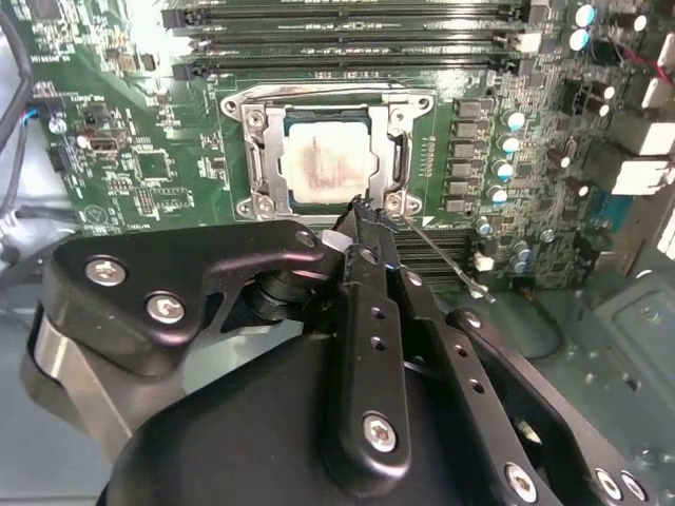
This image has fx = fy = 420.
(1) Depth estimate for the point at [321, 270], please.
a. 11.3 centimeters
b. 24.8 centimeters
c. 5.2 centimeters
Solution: a
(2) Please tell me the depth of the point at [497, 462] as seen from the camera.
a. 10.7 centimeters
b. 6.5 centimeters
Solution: b
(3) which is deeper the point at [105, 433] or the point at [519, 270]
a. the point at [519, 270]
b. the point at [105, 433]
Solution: a
